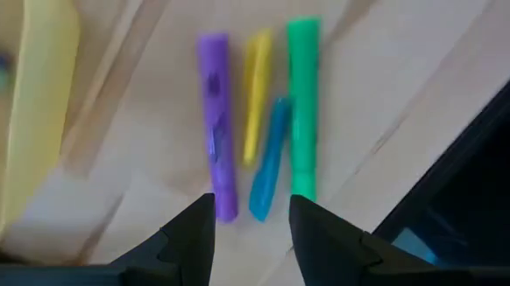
Would the left-right distance between the green marker located at (304, 26) and the purple marker located at (213, 42) start shrinking if the green marker located at (304, 26) rolled toward the left of the picture? Yes
From the camera's view, which way should the green marker located at (304, 26) not be slid if it is meant to get closer to the purple marker located at (213, 42) sideways: left or right? Right
